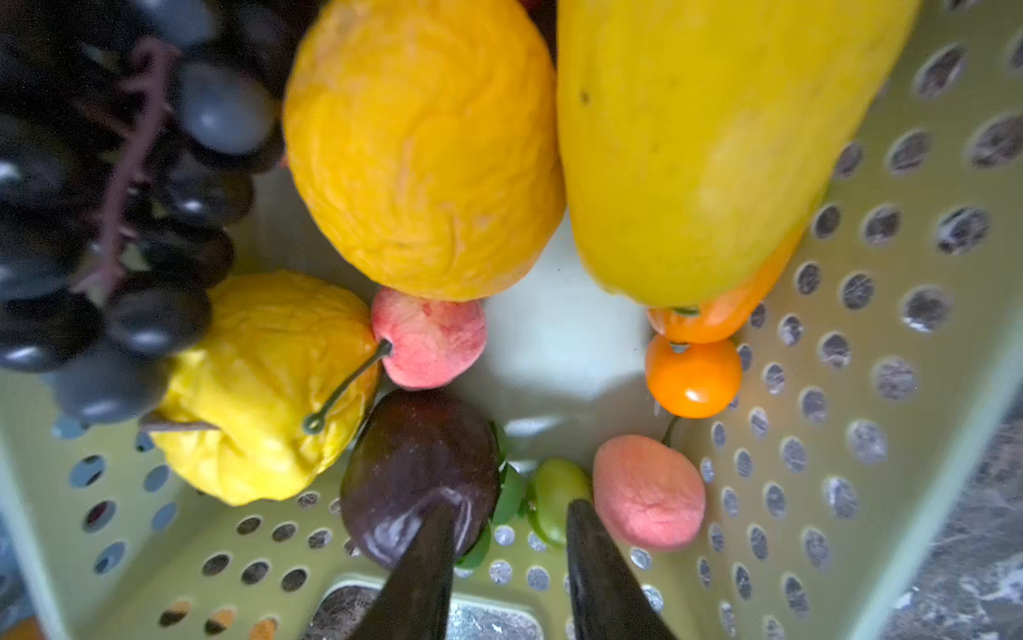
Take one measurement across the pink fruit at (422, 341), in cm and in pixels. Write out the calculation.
True span ~ 3.6 cm
Endpoints: (375, 335), (482, 350)
Apparent span = sqrt((482 - 375)**2 + (350 - 335)**2) = 108 px
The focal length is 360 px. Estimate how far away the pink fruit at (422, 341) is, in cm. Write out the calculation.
Depth = focal length * true span / apparent span = 360 * 3.6 / 108 = 12.0 cm
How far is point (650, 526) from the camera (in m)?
0.125
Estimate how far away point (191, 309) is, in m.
0.081
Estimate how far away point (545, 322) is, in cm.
14.7
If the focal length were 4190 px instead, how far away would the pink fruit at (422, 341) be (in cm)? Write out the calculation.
Depth = focal length * true span / apparent span = 4190 * 3.6 / 108 = 139.7 cm
